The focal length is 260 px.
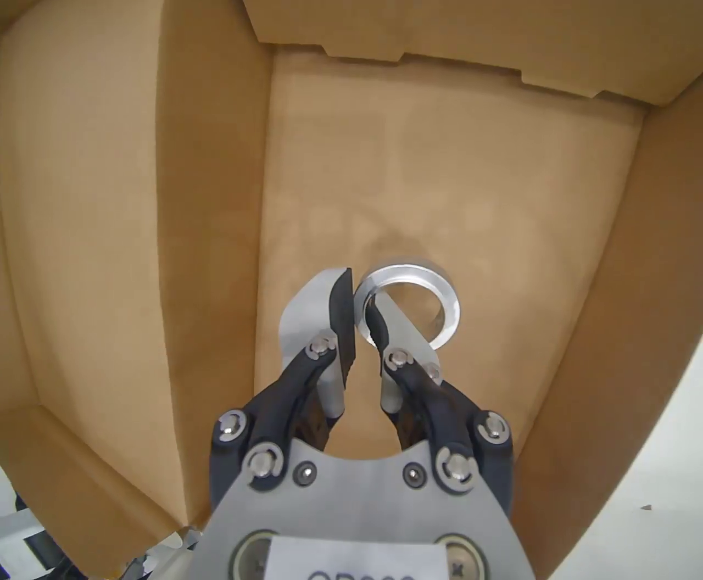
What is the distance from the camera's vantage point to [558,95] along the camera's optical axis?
124mm

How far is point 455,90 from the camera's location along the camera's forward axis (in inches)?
5.18

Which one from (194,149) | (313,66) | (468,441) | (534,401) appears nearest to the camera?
(468,441)

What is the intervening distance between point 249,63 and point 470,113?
119 millimetres

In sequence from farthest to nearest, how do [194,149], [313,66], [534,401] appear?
1. [534,401]
2. [313,66]
3. [194,149]

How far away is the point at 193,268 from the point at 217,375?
0.231 ft

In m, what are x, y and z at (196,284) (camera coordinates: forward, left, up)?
(0.136, 0.078, 0.004)

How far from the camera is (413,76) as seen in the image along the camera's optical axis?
0.133 m

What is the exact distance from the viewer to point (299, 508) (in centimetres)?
5.5

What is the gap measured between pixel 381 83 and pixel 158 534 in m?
0.302

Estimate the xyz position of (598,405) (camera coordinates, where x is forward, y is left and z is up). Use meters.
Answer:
(0.138, -0.143, -0.064)

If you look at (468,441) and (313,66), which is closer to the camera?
(468,441)

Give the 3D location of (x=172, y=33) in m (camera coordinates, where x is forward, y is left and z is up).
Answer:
(0.094, 0.068, 0.102)

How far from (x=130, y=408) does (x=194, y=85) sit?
183 mm

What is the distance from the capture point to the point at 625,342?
0.428 ft

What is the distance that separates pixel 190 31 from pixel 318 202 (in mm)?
94

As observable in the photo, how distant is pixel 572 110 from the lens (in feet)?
0.405

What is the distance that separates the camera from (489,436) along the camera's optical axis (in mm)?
68

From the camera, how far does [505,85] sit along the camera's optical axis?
0.416 feet

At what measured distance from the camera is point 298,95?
14.6 cm

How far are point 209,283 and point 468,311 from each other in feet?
0.500

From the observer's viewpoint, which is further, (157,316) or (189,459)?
(189,459)

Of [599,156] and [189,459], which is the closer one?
[599,156]
